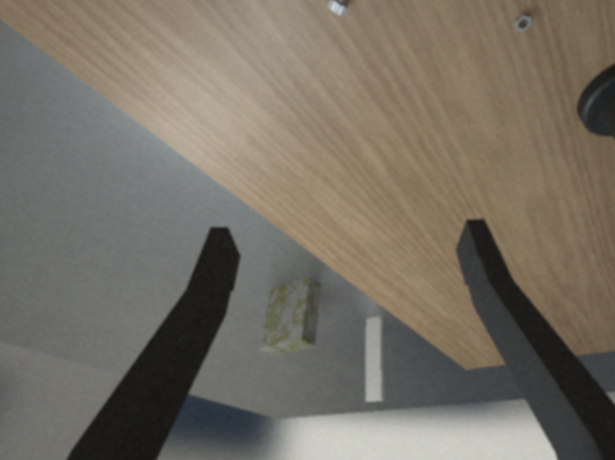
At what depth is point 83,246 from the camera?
80.48 inches

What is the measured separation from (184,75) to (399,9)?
0.804ft

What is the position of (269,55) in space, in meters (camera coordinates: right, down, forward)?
(-0.040, -0.186, 0.374)

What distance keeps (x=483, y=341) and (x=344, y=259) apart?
1.763 ft

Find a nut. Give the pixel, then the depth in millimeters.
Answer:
(523, 26), 309 millimeters

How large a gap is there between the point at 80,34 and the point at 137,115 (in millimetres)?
101

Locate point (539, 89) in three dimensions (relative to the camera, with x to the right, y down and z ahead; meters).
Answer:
(0.256, -0.154, 0.359)

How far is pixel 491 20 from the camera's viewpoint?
0.31 meters

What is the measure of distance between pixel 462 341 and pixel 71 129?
1510 mm

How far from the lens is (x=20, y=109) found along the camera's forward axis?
4.329 feet

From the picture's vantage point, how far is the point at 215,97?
42.6 cm

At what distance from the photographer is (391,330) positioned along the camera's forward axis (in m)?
2.56

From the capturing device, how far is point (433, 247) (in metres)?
0.62

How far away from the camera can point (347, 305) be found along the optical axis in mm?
2307

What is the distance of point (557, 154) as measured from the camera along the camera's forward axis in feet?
1.39
